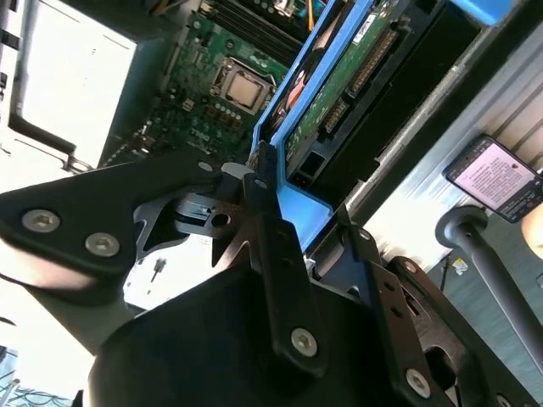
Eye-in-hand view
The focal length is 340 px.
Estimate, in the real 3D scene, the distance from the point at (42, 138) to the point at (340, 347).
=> 13.5 inches.
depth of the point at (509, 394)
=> 3.2 inches.
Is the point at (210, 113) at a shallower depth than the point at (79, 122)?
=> No.
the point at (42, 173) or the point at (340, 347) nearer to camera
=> The point at (340, 347).
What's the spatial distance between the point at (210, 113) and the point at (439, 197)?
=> 14.3 inches.
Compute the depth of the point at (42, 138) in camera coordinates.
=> 12.3 inches.
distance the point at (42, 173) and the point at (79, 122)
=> 2.5 inches.
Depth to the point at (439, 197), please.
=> 20.3 inches.
